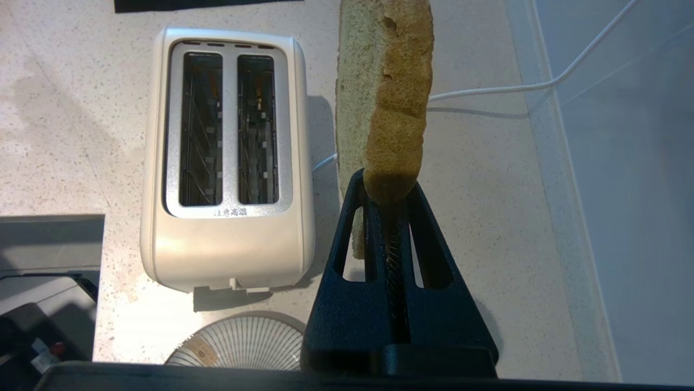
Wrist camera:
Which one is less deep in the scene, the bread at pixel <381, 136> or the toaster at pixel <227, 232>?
The bread sits closer.
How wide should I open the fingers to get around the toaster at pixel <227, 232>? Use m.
About 0.121 meters.
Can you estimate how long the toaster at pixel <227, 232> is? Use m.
close to 0.214 meters
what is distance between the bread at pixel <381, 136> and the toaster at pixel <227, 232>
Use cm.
Estimated: 20.1 centimeters.
